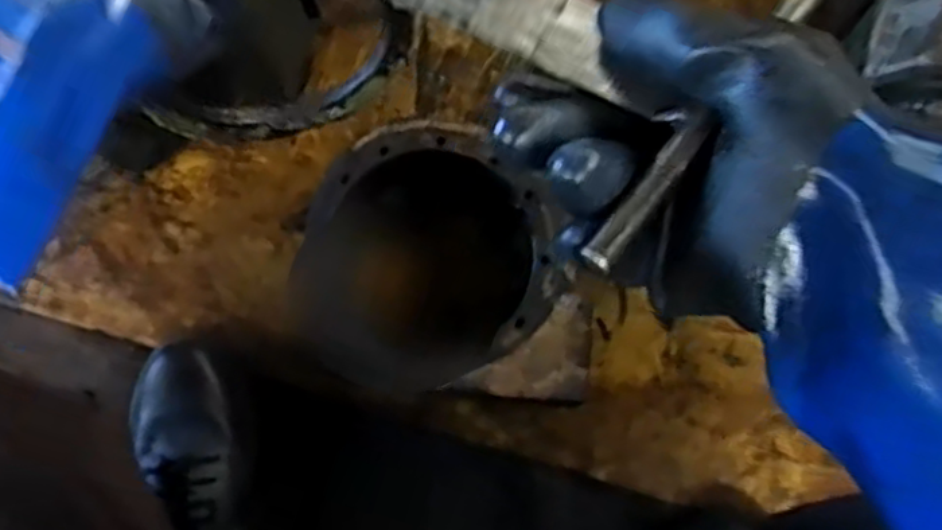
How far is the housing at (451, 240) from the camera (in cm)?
75.1
